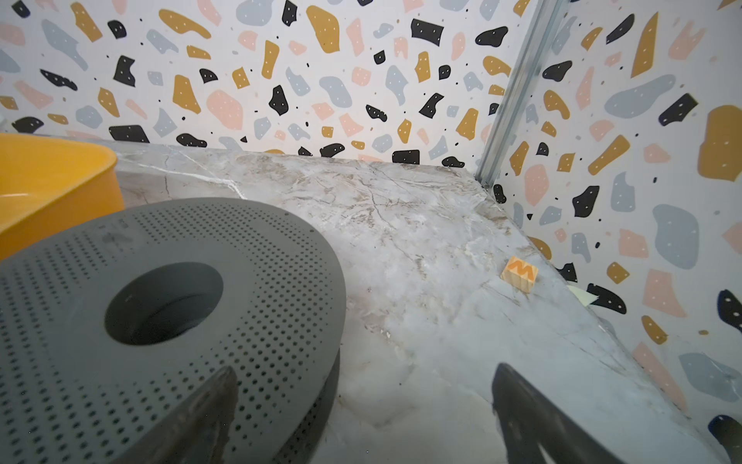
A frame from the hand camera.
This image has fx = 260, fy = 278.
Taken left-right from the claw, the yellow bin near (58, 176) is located 32.9 cm to the left.
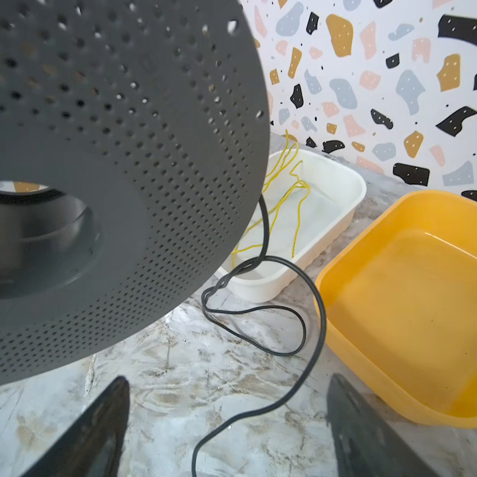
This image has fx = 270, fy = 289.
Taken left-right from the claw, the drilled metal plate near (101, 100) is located 3.1 cm to the left.
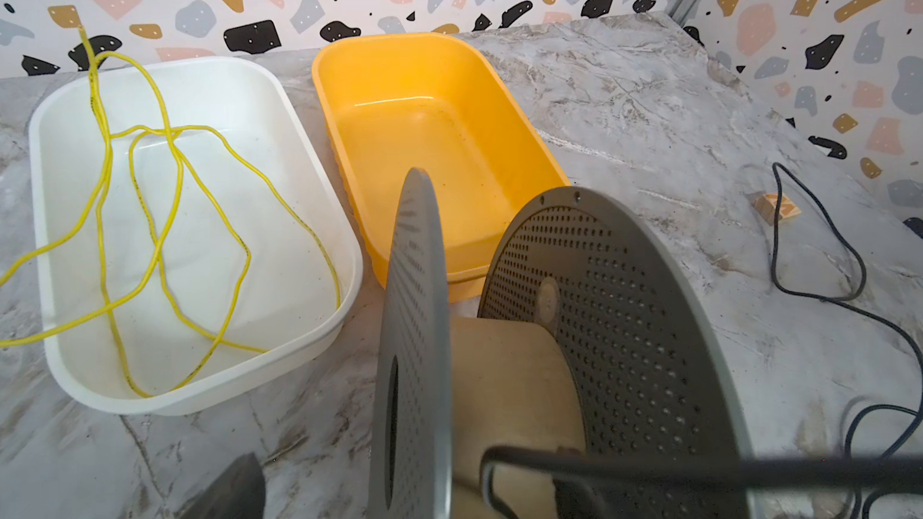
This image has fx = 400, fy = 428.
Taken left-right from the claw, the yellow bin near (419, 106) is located 1.6 cm to the right.
